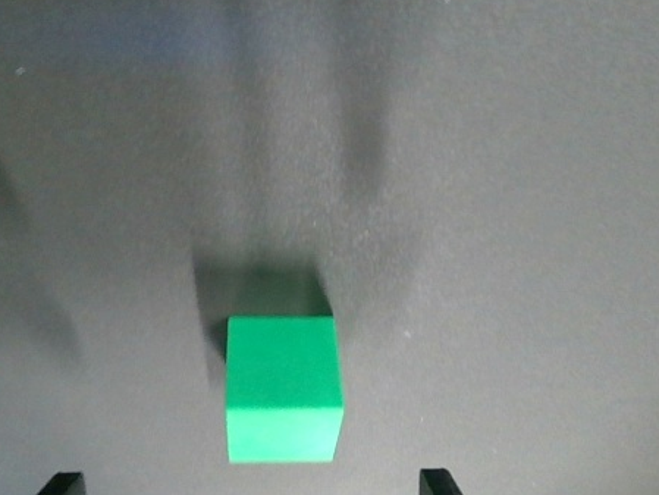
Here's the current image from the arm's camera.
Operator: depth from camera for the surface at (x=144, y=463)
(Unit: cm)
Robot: 25.0 cm
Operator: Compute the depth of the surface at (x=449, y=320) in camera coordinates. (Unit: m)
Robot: 0.194 m
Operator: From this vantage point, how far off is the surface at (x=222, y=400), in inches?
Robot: 8.5 in
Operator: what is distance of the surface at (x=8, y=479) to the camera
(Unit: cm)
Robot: 25.2 cm
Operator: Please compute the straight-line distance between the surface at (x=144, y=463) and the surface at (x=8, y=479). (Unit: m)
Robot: 0.069 m
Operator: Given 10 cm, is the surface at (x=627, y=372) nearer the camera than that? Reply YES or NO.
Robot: NO
